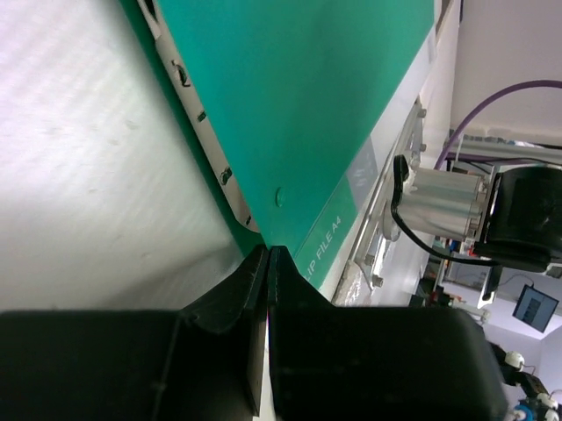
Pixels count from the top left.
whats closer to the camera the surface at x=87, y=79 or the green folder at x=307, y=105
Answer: surface at x=87, y=79
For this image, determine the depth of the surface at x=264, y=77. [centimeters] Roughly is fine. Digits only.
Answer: 13
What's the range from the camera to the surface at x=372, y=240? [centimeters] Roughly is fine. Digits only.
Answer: 32
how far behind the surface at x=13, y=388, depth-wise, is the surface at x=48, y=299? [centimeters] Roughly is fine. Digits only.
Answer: 5
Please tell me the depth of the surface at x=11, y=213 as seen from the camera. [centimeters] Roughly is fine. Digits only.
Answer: 7
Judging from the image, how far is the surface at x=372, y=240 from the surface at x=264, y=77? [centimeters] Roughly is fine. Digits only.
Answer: 22
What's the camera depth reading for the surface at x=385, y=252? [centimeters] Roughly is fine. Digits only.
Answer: 39
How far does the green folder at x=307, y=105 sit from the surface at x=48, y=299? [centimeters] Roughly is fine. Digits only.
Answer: 13
